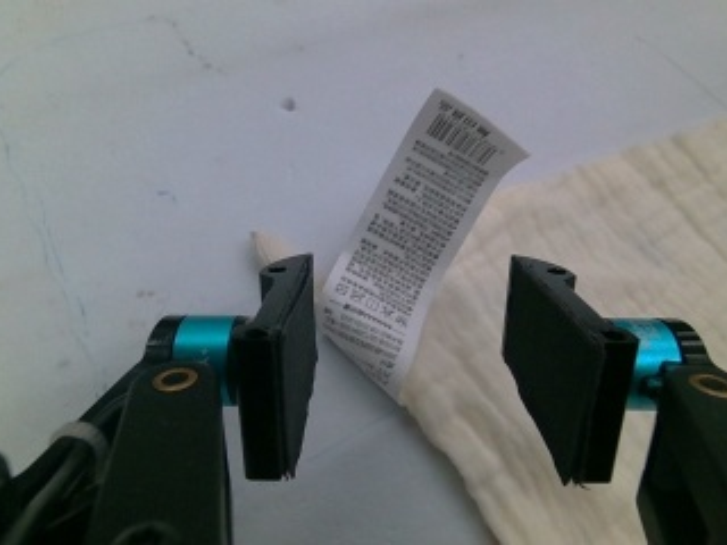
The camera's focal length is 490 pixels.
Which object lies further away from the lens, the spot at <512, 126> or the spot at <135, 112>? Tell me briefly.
The farther one is the spot at <512, 126>.
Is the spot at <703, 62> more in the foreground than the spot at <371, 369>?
No
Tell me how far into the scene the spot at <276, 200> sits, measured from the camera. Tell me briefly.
16.3 cm.
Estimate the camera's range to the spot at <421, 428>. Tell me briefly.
It's roughly 13.3 cm from the lens.
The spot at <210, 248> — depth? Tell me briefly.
About 15.0 cm from the camera.
